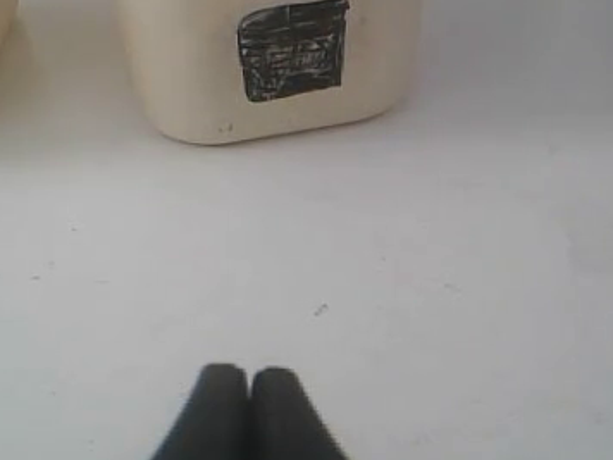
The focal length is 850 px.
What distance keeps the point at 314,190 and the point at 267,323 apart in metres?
0.100

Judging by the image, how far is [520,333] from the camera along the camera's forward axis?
36.6cm

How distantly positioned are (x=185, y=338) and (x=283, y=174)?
12.8 cm

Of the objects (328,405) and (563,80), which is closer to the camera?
(328,405)

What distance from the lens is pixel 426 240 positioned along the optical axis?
41.4 cm

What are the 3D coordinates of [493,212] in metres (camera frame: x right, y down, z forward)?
(0.092, -0.009, 0.429)

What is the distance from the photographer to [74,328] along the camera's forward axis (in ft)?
1.226

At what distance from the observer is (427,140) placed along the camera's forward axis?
1.582 ft

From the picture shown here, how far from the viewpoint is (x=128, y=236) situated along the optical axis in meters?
0.423

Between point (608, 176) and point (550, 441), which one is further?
point (608, 176)

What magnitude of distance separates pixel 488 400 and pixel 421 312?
52mm

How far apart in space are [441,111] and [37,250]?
24.6 centimetres

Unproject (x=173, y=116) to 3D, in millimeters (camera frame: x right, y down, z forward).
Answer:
(-75, -64, 473)

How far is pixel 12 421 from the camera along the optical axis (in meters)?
0.335

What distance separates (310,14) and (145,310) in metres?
0.174

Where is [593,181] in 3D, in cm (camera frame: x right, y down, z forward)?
(14.6, -2.5, 44.8)

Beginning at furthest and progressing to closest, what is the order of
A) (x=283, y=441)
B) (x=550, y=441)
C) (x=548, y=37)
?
(x=548, y=37) > (x=550, y=441) > (x=283, y=441)

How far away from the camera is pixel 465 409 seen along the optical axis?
0.335 metres

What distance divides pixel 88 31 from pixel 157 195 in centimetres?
22.1

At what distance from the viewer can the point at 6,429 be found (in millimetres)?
332

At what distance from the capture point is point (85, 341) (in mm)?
367

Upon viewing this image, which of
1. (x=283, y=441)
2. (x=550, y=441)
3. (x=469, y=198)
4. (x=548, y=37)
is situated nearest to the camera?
(x=283, y=441)

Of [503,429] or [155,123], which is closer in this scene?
[503,429]
